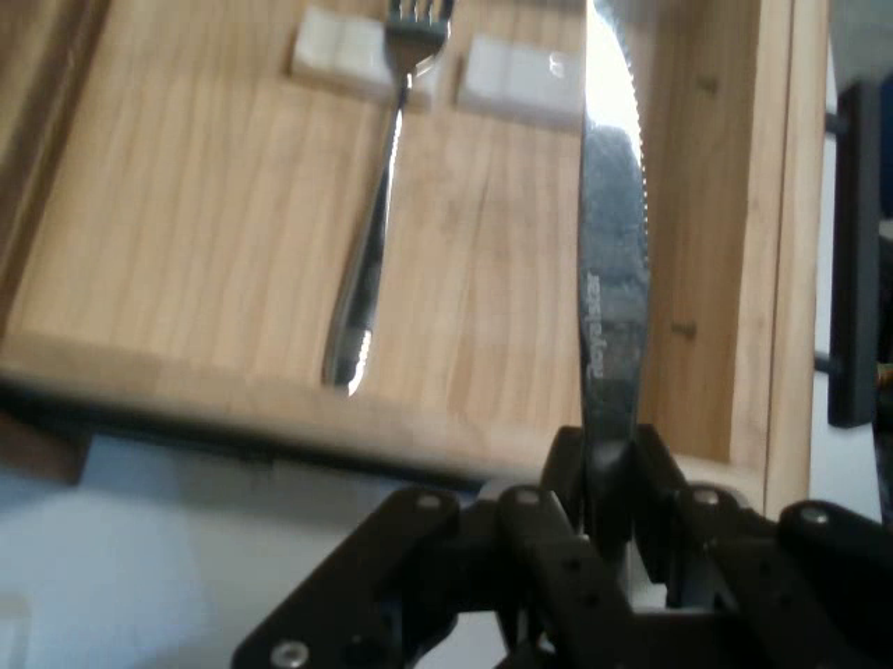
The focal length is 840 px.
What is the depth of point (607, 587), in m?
0.107
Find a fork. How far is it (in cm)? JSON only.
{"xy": [416, 35], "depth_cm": 43.2}
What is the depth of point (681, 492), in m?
0.144
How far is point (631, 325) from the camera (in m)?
0.172
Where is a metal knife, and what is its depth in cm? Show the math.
Location: (611, 243)
Edge pixels: (578, 280), (649, 280)
Size in the image = 649 - 578 = 71 px
True size: about 1.4 cm
Depth = focal length * true size / size in the image = 840 * 1.4 / 71 = 16.6 cm
